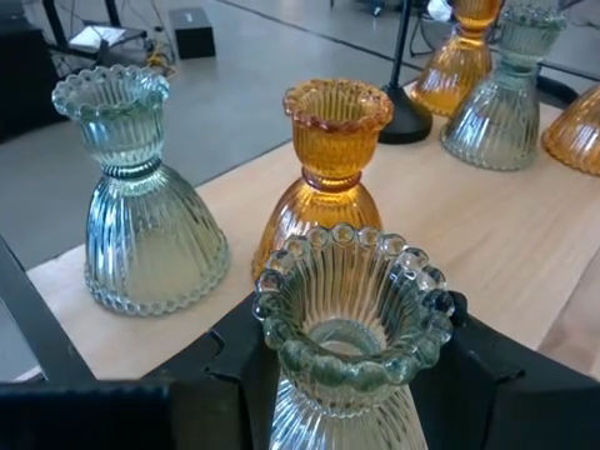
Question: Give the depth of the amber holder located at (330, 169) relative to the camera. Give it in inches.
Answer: about 5.7 in

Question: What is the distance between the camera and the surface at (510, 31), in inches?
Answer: about 9.5 in

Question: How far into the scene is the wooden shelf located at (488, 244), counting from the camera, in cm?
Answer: about 21.8 cm

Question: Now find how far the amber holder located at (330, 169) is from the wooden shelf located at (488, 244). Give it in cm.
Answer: about 12.0 cm

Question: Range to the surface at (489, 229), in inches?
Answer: about 9.0 in

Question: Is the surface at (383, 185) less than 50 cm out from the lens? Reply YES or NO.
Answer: YES

